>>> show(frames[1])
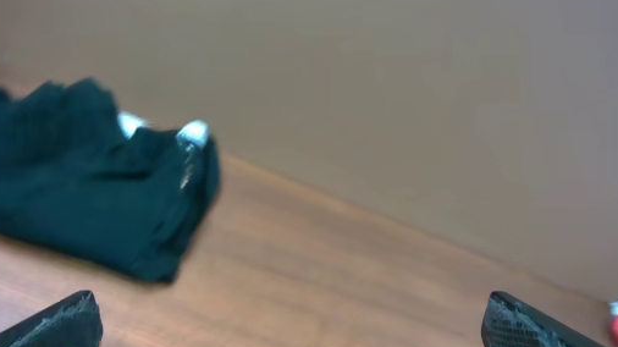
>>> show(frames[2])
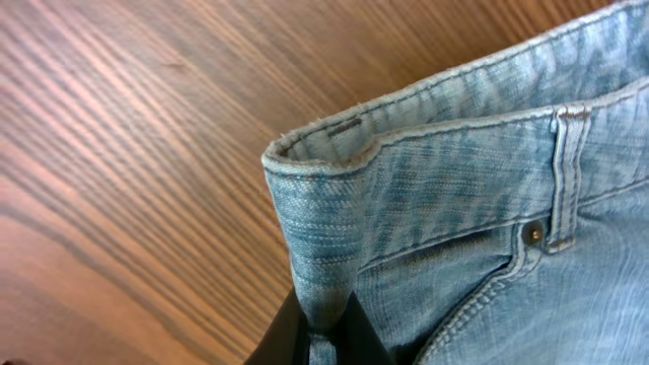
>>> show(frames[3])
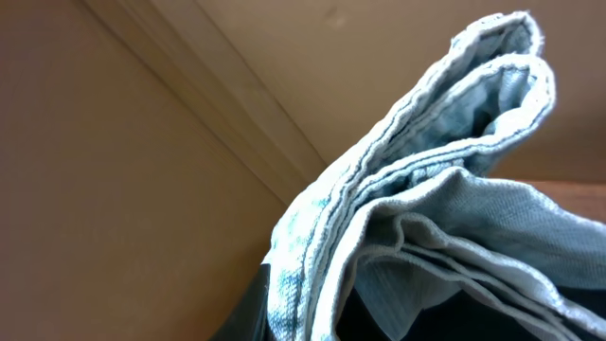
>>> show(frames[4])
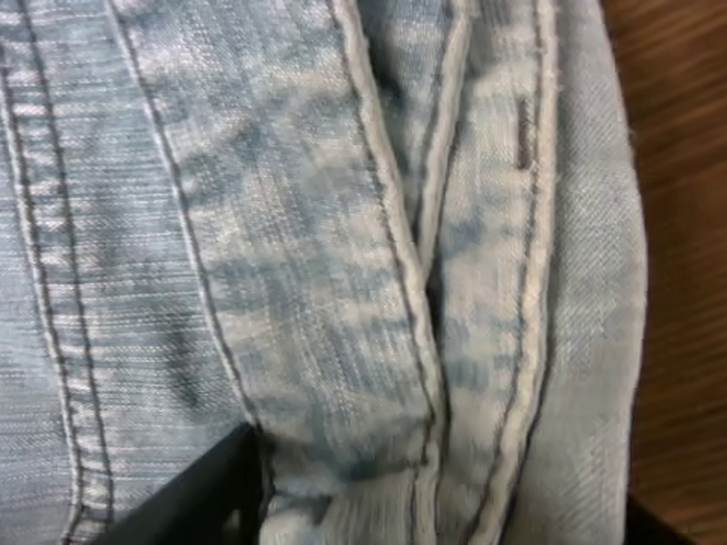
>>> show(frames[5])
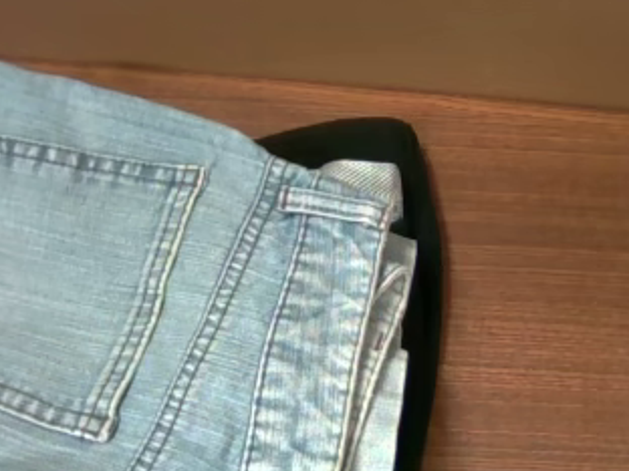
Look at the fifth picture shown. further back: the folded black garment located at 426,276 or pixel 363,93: pixel 363,93
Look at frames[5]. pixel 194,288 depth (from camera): 0.29 m
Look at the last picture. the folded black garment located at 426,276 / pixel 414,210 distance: 0.04 m
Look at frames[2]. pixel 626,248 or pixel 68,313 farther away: pixel 68,313
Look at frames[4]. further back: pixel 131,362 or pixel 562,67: pixel 131,362
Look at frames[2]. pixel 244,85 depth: 0.14 m
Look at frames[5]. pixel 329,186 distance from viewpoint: 0.31 m
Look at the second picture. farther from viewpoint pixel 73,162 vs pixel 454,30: pixel 73,162
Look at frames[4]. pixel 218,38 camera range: 0.10 m
